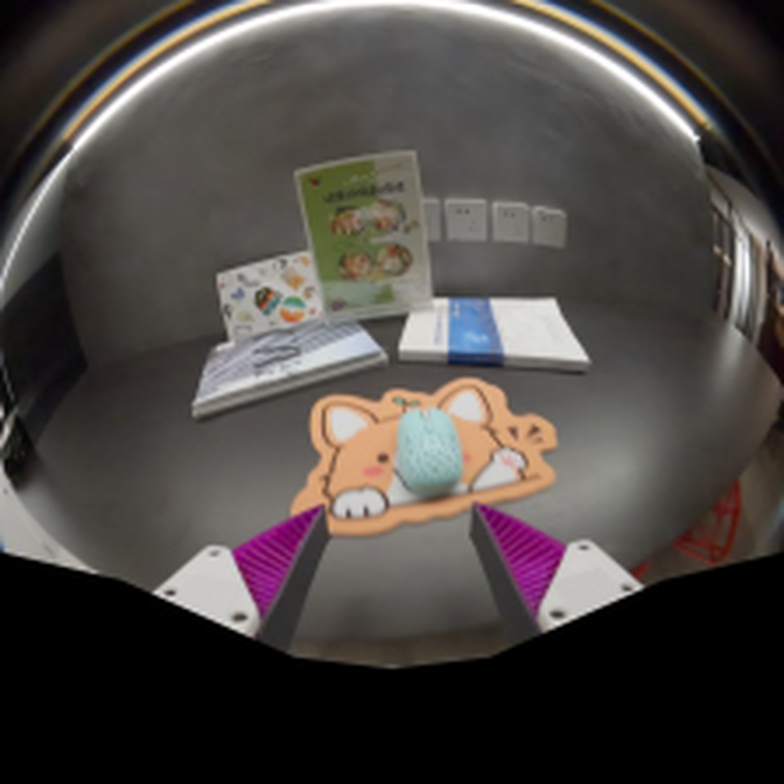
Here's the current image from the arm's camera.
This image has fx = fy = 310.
Measured across, the small pale blue-green rounded mouse comes to 5.6 cm.
Checking the grey table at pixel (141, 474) against the upright illustrated card, the one with less depth is the grey table.
When the orange-and-cream cat-shaped mouse mat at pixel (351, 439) and the small pale blue-green rounded mouse are compared by distance to the camera, the closer is the small pale blue-green rounded mouse.
Between the booklet at pixel (281, 365) and the small pale blue-green rounded mouse at pixel (425, 449), the distance is 29.5 cm.
